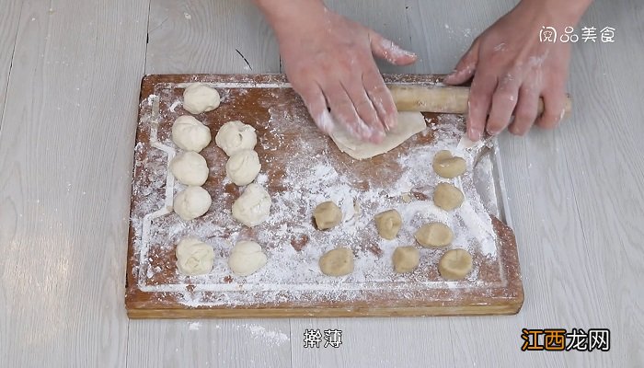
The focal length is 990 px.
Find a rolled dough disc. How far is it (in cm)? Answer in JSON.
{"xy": [387, 143], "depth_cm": 107.5}
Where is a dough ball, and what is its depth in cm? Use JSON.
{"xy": [252, 206], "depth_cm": 102.1}
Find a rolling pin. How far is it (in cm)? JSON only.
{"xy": [442, 99], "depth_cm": 108.4}
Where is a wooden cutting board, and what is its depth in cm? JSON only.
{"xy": [291, 215], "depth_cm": 104.4}
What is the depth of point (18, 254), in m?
1.058
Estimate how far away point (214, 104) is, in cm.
109.9
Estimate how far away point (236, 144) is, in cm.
105.9
